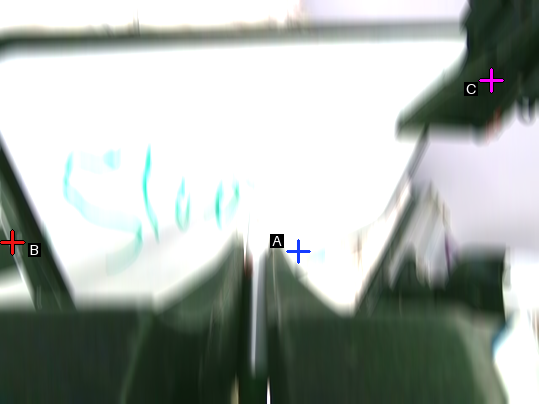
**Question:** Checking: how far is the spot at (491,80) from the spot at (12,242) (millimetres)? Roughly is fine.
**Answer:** 358

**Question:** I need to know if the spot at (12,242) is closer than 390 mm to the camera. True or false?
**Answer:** true

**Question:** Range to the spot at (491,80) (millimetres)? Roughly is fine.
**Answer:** 256

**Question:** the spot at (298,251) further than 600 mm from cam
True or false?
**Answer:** false

